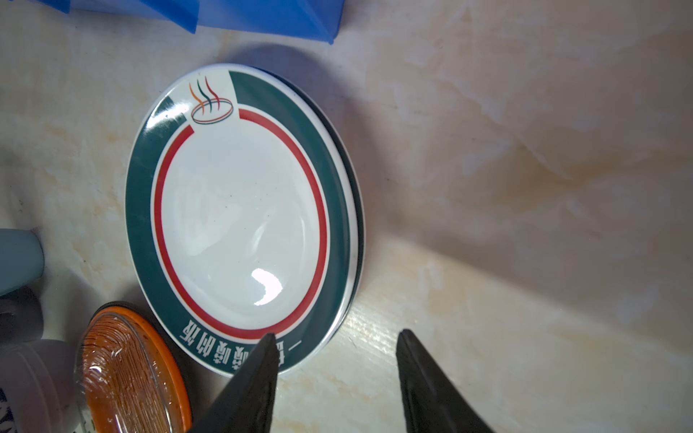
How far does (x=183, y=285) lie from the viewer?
0.608 feet

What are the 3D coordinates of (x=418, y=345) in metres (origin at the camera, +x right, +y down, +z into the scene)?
(0.027, 0.044, 0.082)

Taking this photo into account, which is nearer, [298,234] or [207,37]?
[298,234]

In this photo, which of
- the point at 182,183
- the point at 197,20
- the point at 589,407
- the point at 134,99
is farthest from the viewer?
the point at 134,99

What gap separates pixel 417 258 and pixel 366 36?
115mm

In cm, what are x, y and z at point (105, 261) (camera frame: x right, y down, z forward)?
(-23.3, 5.3, 24.4)

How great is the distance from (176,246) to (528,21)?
24.5 cm

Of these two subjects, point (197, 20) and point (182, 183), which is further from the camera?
point (182, 183)

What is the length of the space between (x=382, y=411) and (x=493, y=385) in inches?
2.62

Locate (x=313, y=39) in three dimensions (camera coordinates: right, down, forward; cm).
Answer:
(-1.4, -8.9, 13.8)

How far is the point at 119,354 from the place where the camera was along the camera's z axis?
21.3 centimetres

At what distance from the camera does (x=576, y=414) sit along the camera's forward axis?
0.371ft

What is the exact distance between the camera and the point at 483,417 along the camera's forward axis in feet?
0.420

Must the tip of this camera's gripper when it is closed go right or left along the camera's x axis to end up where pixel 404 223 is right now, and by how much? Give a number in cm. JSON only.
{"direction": "right", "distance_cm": 3.8}

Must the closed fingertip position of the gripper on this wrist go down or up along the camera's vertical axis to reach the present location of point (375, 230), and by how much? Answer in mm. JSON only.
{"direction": "up", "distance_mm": 37}

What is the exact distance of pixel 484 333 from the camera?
0.406ft

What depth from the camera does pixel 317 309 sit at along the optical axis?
0.457ft

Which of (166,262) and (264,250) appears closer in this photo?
(264,250)

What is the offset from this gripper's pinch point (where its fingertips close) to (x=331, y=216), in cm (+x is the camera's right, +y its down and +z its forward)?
(-0.2, -4.5, 3.5)

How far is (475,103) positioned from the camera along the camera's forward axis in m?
0.116

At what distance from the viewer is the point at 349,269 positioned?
12.4 centimetres

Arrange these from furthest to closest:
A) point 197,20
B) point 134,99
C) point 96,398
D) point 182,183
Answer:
point 96,398 > point 134,99 > point 182,183 > point 197,20

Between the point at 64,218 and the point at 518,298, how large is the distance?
0.416 m

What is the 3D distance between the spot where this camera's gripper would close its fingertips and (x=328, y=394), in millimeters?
96

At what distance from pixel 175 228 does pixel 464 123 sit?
0.204 metres

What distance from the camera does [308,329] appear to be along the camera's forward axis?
0.141 meters

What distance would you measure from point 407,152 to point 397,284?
0.069m
